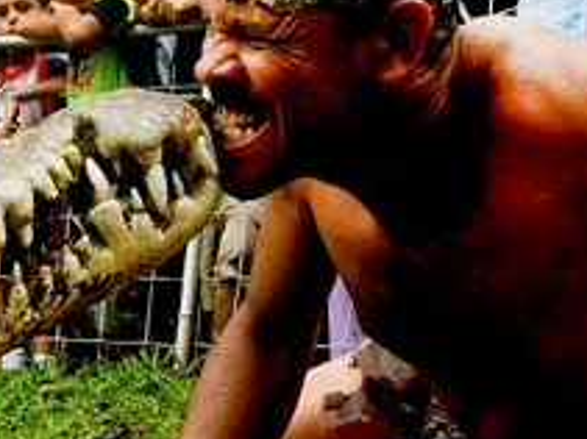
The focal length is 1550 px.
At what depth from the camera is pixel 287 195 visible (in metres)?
3.15

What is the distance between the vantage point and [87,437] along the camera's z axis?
6.06m

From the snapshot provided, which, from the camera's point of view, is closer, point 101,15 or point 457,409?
point 457,409

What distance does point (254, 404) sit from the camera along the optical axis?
10.4ft

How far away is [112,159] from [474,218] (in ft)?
2.12

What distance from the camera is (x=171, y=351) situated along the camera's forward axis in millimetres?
6748

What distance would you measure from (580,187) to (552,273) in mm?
172

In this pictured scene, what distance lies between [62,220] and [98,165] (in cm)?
11

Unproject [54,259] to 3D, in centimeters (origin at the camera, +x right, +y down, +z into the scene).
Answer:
(-39, 7, 250)

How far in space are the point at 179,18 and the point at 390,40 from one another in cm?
350

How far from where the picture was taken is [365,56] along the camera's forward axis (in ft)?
8.38

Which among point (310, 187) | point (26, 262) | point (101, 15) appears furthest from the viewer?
point (101, 15)

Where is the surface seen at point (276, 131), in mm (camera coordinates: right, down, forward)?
(-28, -144, 2573)

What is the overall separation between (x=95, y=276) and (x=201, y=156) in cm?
27

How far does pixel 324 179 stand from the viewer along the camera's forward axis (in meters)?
2.71

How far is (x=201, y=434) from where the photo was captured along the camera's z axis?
124 inches

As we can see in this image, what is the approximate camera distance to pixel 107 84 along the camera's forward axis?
6.28m

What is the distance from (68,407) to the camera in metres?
6.44

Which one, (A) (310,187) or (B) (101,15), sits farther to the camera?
(B) (101,15)

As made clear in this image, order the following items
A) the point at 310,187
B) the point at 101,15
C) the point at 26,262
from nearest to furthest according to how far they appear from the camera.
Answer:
the point at 26,262, the point at 310,187, the point at 101,15

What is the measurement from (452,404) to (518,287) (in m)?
0.43

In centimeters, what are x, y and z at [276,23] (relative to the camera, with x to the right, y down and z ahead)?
(-3, -31, 250)
